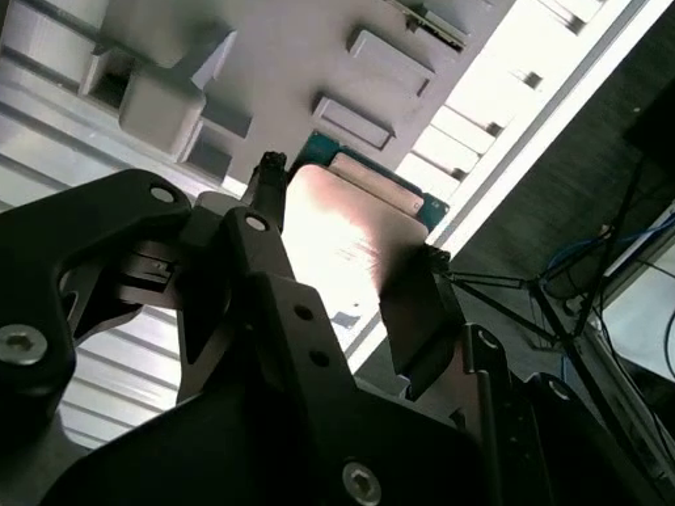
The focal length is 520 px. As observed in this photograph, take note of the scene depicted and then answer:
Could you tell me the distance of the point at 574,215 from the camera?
138.5 centimetres

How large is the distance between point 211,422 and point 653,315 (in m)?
1.557

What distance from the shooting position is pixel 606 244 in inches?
51.41

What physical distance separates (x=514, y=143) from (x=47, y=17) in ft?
1.074

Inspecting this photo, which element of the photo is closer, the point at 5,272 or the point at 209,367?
the point at 5,272

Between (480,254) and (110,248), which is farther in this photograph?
(480,254)

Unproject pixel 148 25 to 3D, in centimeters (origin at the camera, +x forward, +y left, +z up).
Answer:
(32.5, 12.0, 14.5)

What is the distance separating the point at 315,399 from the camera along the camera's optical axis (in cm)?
7.0

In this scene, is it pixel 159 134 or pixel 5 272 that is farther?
pixel 159 134

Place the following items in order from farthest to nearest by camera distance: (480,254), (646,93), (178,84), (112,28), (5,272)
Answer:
(480,254), (646,93), (112,28), (178,84), (5,272)

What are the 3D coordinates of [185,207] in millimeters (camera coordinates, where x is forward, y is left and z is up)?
(106, 31, 9)

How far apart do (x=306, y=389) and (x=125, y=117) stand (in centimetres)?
18.4

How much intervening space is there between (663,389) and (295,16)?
69.96 inches

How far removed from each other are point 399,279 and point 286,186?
45mm

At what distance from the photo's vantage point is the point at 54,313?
0.221 feet

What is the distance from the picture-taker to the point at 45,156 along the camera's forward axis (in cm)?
37.4

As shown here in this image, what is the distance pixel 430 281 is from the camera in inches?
5.56

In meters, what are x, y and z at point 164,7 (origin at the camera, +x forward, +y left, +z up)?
(0.320, 0.108, 0.153)

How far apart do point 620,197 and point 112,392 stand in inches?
51.27

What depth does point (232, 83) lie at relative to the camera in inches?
13.62

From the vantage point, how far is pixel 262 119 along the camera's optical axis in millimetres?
360

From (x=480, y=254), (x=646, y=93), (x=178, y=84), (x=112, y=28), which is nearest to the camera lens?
(x=178, y=84)

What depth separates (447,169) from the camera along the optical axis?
0.394 meters
